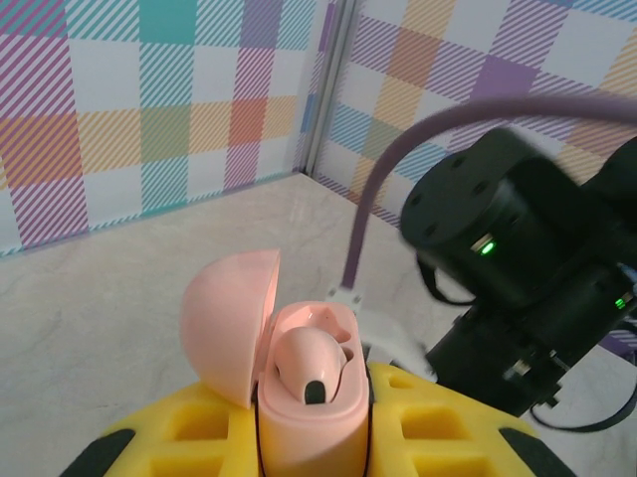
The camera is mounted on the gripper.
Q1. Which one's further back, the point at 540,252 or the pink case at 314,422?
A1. point at 540,252

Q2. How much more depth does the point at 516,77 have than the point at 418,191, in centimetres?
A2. 45

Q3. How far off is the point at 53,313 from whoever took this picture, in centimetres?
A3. 44

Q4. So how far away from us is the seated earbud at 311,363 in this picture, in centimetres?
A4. 7

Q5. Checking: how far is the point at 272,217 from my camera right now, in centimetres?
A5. 72

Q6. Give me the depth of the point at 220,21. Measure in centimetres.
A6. 59

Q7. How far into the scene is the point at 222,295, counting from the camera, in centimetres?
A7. 7

